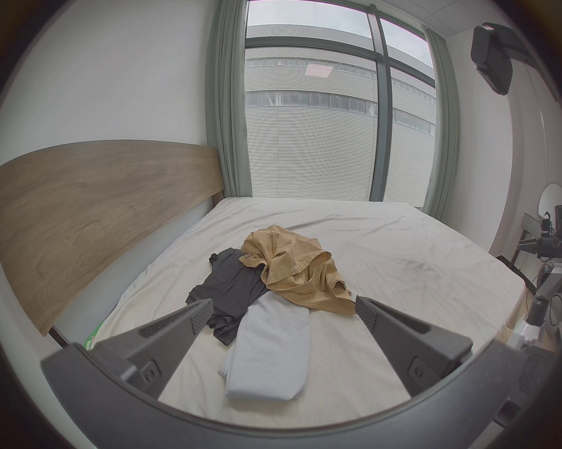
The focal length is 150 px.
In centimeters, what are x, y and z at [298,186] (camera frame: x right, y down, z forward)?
(17.2, -39.5, 150.7)

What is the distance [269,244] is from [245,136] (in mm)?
1144

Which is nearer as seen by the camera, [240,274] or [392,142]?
[240,274]

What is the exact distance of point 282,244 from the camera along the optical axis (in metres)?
0.490

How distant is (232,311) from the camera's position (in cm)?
31.6

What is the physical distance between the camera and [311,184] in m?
1.505

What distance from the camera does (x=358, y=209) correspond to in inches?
44.65

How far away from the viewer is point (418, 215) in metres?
1.065

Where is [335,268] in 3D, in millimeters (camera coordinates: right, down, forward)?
(175, 141, 468)

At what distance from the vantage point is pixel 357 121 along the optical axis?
1.260 meters

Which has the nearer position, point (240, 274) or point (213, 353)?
point (213, 353)

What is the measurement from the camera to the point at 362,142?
4.416 ft

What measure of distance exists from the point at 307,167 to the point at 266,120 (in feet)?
2.003

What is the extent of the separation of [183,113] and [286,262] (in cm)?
113.6

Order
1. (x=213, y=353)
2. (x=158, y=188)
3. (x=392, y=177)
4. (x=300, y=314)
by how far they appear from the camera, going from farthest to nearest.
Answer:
1. (x=392, y=177)
2. (x=158, y=188)
3. (x=300, y=314)
4. (x=213, y=353)

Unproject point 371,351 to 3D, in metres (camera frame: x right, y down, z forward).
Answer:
(0.199, 0.278, 0.241)

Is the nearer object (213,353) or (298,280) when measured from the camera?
(213,353)

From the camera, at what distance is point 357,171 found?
1465mm

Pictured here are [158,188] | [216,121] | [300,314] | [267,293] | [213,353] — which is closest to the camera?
[213,353]

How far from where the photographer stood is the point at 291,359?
0.233 meters

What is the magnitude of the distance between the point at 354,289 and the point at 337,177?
1.319 m

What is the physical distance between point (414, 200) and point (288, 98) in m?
1.824

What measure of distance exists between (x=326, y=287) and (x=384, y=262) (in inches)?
12.43
